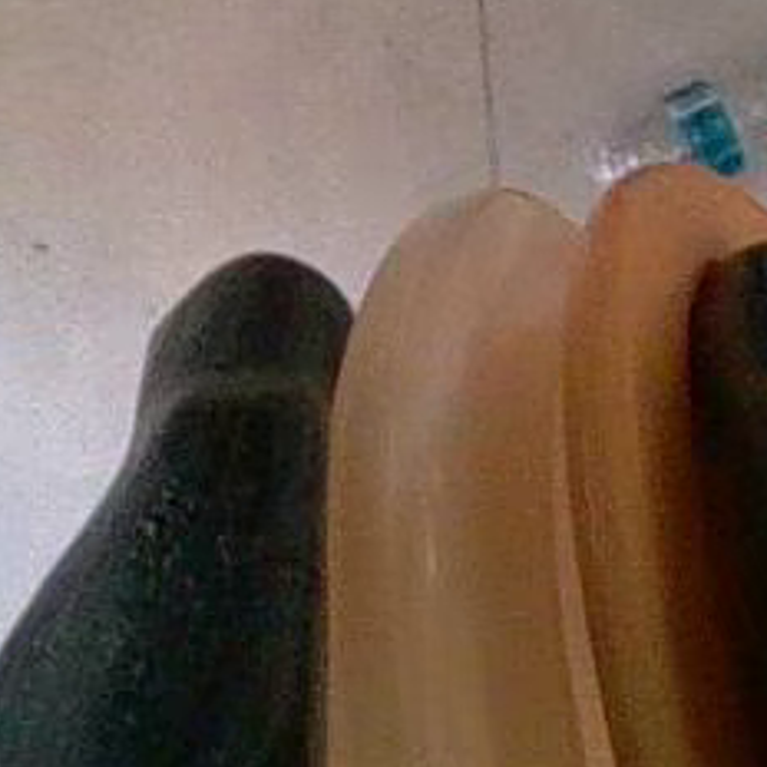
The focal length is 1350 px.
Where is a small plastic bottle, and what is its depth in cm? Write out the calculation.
Position in the image: (735, 123)
Edge pixels: (720, 79), (748, 174)
Size in pixels = sqrt((748 - 720)^2 + (174 - 79)^2) = 99 px
Real size ≈ 4.7 cm
Distance from the camera = focal length * real size / size in pixels = 1350 * 4.7 / 99 = 64.1 cm
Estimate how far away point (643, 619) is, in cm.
7.0
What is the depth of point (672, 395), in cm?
8.4
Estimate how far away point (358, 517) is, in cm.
7.9
